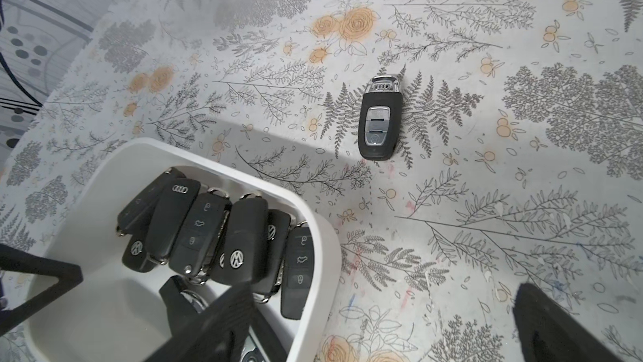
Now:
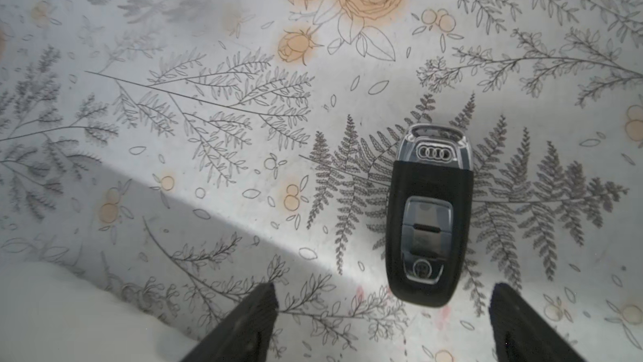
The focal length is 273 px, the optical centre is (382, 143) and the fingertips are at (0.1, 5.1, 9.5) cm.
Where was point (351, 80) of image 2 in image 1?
[345, 66]
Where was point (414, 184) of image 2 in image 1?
[372, 102]
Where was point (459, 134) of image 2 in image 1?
[395, 78]
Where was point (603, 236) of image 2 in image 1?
[472, 120]
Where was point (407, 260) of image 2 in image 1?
[367, 136]
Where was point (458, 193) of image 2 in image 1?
[392, 102]
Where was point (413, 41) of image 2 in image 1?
[375, 45]
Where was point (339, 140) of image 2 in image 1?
[338, 94]
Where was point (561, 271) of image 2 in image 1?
[451, 140]
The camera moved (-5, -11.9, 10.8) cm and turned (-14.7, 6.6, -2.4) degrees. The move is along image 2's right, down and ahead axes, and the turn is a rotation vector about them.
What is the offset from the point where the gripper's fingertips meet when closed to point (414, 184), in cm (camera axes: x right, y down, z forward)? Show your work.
Match in image 1: (372, 102)
Lens distortion: small
Without the rotation = (372, 102) rotated by (14.7, -6.6, 2.4) degrees = (342, 24)
Disparity in y = 24 − 184 = -160 px
Pixels from centre = 24 − 143 = -119 px
Depth = (focal length × move down − pixels from centre × move ahead) / disparity = (273 × (-11.9) − (-119) × 10.8) / (-160) = (-3248.7 − (-1285.2)) / (-160) = -1963.5 / (-160) = 12.3 cm
Right of the camera ≈ 1.5 cm
Down from the camera ≈ 1.7 cm
From the fingertips = (right, down, depth) − fingertips = (1.5, 1.7, 12.3) − (0.1, 5.1, 9.5) = (1.4, -3.4, 2.8) cm
Between the fingers? no
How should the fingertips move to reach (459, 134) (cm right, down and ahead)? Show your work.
Match in image 1: (395, 78)
Lens distortion: small
Without the rotation = (395, 78) rotated by (14.7, -6.6, 2.4) degrees = (368, -3)
Disparity in y = -3 − 134 = -137 px
Pixels from centre = -3 − 143 = -146 px
Depth = (focal length × move down − pixels from centre × move ahead) / disparity = (273 × (-11.9) − (-146) × 10.8) / (-137) = (-3248.7 − (-1576.8)) / (-137) = -1671.9 / (-137) = 12.2 cm
Right of the camera = (x − centre x) × depth / focal length = (459 − 382) × 12.2 / 273 = 3.4 cm
Down from the camera = (y − centre y) × depth / focal length = (134 − 143) × 12.2 / 273 = -0.4 cm
From the fingertips = (right, down, depth) − fingertips = (3.4, -0.4, 12.2) − (0.1, 5.1, 9.5) = (3.3, -5.5, 2.7) cm
Between the fingers? no
